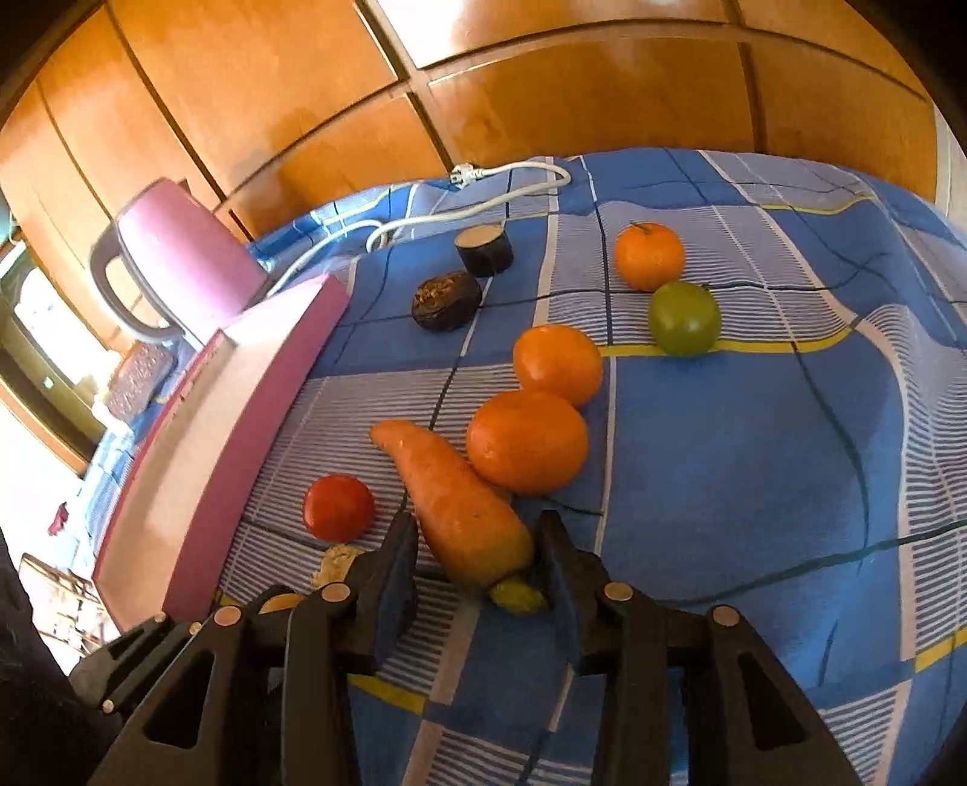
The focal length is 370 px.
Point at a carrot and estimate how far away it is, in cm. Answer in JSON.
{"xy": [475, 533], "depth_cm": 10.2}
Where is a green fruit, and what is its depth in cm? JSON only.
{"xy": [683, 312], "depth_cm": 13.0}
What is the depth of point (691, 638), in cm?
6.0
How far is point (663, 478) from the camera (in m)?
0.12
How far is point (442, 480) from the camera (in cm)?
11.9
